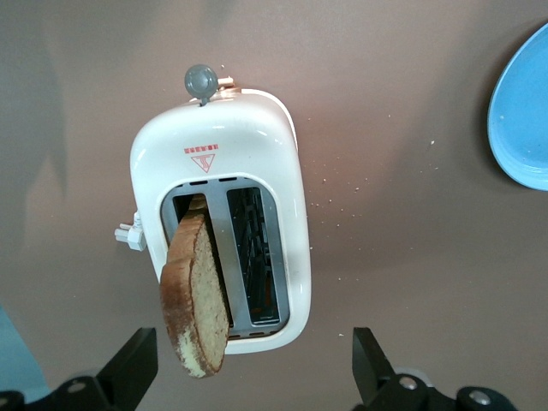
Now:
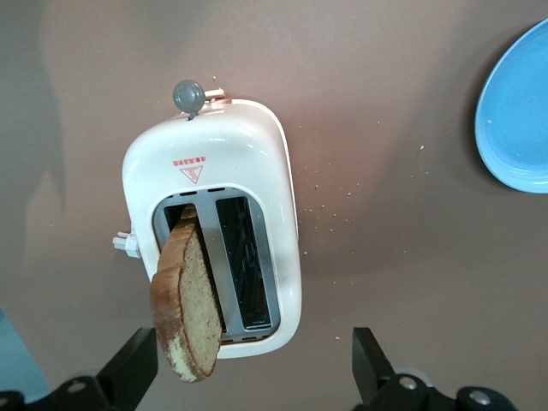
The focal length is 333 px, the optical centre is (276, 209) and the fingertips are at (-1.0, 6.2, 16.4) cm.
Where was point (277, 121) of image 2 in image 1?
[287, 112]
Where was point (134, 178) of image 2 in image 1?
[142, 166]
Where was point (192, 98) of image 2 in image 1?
[204, 83]
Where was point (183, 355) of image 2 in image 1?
[193, 350]
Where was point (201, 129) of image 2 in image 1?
[214, 116]
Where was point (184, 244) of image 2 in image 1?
[194, 235]
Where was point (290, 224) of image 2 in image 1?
[302, 217]
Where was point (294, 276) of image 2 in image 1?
[304, 270]
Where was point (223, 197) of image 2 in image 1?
[235, 187]
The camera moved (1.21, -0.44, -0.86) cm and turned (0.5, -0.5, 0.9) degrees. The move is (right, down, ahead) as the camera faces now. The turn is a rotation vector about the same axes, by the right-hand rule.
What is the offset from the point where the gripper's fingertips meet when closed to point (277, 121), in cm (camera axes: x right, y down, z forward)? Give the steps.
Match in image 1: (287, 112)
Lens distortion: small
With the camera's turn undone = (287, 112) rotated by (-0.5, 0.5, -0.9) degrees = (288, 115)
Disparity in x = 288 - 277 = 11 px
Pixels from centre = 288 - 276 = 12 px
Depth = (focal length × move right - pixels from centre × move ahead) / disparity = (333 × 1.21 - 12 × (-0.86)) / 11 = (402.93 - (-10.32)) / 11 = 413.25 / 11 = 37.6 cm
Right of the camera = (x - centre x) × depth / focal length = (277 - 276) × 37.6 / 333 = 0.1 cm
Down from the camera = (y - centre y) × depth / focal length = (121 - 209) × 37.6 / 333 = -9.9 cm
From the fingertips = (right, down, depth) - fingertips = (0.1, -9.9, 37.6) - (-1.0, 6.2, 16.4) = (1.1, -16.1, 21.2) cm
Between the fingers? no
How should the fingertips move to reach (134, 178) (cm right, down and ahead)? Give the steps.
Match in image 1: (142, 166)
Lens distortion: small, but there's too little parallax to triangulate reliably
Depth ≈ 24.4 cm
Right of the camera = (x - centre x) × depth / focal length = (134 - 276) × 24.4 / 333 = -10.4 cm
Down from the camera = (y - centre y) × depth / focal length = (178 - 209) × 24.4 / 333 = -2.3 cm
From the fingertips = (right, down, depth) - fingertips = (-10.4, -2.3, 24.4) - (-1.0, 6.2, 16.4) = (-9.4, -8.5, 8.0) cm
Between the fingers? no
